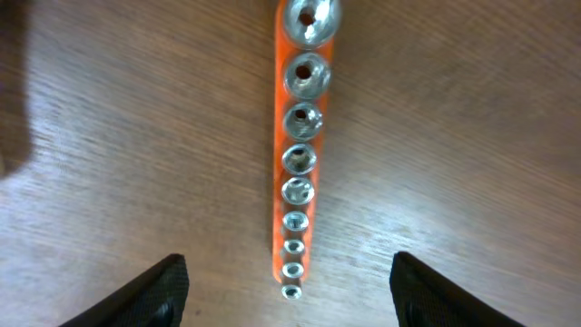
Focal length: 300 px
The distance from the camera to pixel (291, 212) is 111mm.
The camera sees pixel (330, 298) at a depth of 158mm.
Looking through the camera, pixel (194, 51) is about 102mm away.
The z-distance from the camera to pixel (257, 83) is 107mm.
